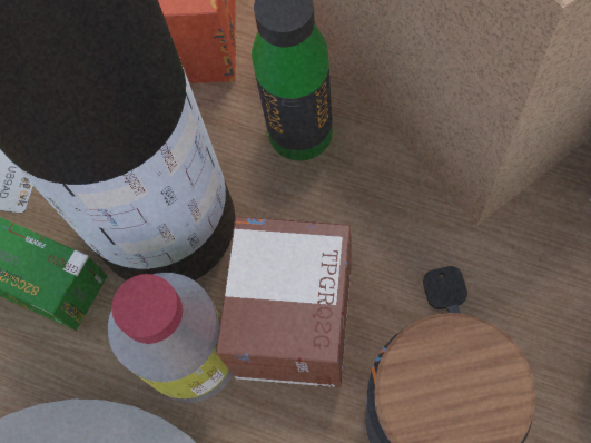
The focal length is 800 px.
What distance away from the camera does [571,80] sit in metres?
0.371

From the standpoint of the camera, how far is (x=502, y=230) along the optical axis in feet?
1.604

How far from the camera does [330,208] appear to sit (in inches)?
19.79

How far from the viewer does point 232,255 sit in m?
0.418

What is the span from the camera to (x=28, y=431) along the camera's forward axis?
0.447 metres

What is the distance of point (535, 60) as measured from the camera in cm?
32.4

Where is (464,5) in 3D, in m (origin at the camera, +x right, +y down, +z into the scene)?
(0.074, -0.095, 0.346)

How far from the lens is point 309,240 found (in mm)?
418

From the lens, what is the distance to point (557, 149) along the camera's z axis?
1.540 feet

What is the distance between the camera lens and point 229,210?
483 millimetres
